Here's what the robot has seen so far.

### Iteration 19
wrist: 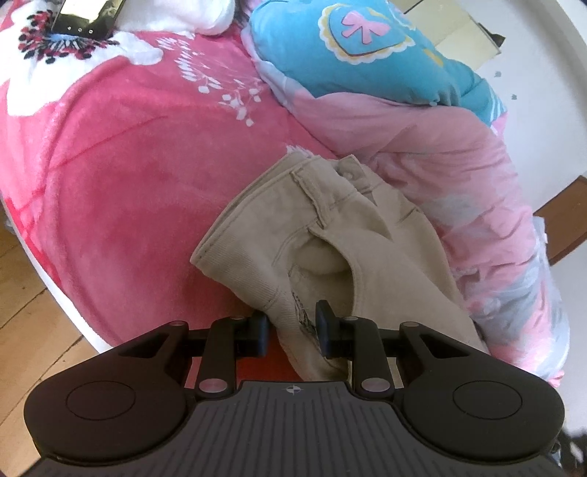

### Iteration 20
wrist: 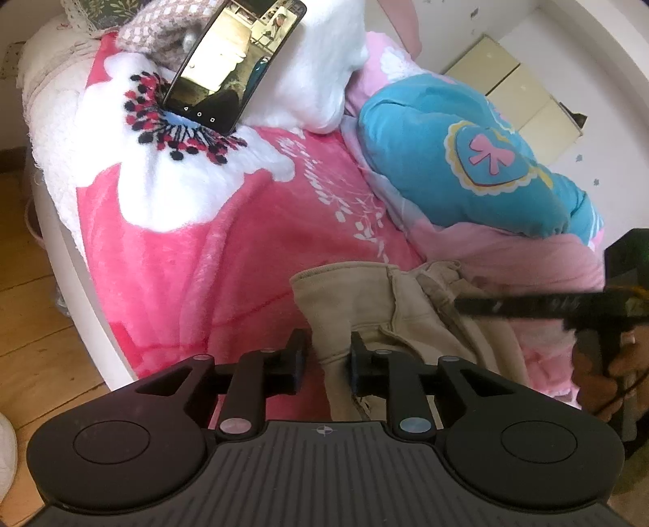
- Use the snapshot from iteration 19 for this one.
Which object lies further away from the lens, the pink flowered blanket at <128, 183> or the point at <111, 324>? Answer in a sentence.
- The more distant is the pink flowered blanket at <128, 183>.
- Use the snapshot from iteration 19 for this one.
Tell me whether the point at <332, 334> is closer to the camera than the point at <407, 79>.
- yes
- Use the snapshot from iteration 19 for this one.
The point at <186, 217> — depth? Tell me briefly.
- About 15.6 centimetres from the camera.
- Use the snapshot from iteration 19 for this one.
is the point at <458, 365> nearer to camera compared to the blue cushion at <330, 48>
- yes
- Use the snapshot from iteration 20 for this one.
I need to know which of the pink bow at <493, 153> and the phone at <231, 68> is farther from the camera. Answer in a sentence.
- The pink bow, it's more distant.
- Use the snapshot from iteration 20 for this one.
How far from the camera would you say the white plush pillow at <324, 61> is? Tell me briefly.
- About 31.9 centimetres from the camera.
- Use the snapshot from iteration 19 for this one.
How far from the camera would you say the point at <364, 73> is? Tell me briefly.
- 28.3 centimetres, roughly.
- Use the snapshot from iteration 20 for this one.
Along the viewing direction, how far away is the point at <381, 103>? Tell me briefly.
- Maybe 45.1 centimetres.
